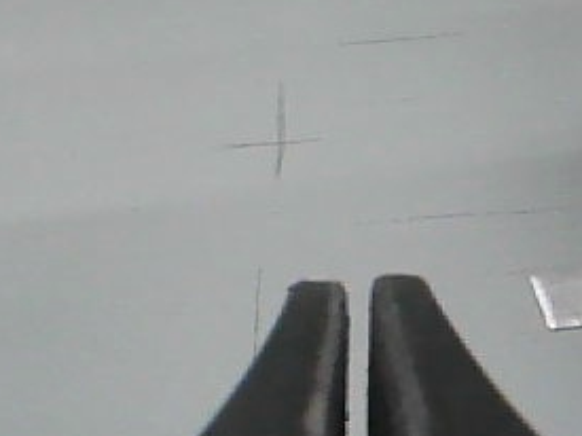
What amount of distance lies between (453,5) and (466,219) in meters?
0.884

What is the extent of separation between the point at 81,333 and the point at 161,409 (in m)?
0.222

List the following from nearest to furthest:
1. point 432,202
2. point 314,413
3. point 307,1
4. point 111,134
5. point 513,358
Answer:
point 314,413
point 513,358
point 432,202
point 111,134
point 307,1

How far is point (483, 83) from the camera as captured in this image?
2116 mm

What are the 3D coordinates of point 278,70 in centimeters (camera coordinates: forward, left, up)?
(227.1, 3.0, 31.9)

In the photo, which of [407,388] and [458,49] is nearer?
[407,388]

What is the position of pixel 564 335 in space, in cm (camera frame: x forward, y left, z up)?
(148.9, -38.3, -16.5)

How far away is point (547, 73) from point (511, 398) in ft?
3.058

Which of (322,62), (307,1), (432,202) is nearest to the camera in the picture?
(432,202)

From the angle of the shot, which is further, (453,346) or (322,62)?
(322,62)

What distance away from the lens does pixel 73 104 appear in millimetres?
2232

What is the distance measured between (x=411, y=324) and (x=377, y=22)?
7.777 feet

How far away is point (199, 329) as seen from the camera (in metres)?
1.591

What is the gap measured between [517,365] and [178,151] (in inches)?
33.27

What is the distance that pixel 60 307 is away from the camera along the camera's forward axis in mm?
1671

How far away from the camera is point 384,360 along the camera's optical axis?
0.115 m

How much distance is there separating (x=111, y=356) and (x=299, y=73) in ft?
2.940

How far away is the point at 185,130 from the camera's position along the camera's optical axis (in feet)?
6.871

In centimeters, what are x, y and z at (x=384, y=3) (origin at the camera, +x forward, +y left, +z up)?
(251.2, -22.5, 52.2)

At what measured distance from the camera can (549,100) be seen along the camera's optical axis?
2.030m

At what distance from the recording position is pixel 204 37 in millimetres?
2459

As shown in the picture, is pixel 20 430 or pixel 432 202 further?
pixel 432 202

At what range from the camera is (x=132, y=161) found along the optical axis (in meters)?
2.016
